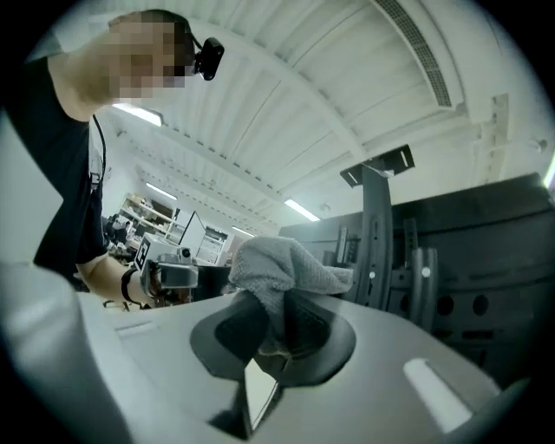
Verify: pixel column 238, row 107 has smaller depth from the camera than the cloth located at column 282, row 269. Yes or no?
no
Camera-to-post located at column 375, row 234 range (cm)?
Somewhere near 26 centimeters.
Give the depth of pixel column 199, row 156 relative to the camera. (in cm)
Estimated at 194 centimeters.
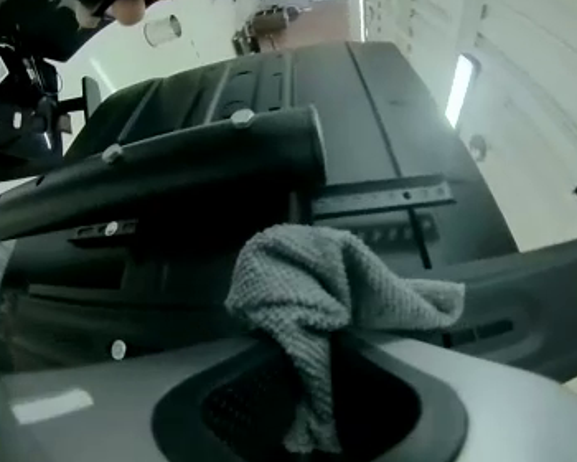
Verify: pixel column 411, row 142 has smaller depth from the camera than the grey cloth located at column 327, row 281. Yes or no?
no
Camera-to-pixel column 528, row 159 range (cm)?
Somewhere near 119 centimeters.
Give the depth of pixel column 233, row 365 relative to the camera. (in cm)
Estimated at 7 centimeters.
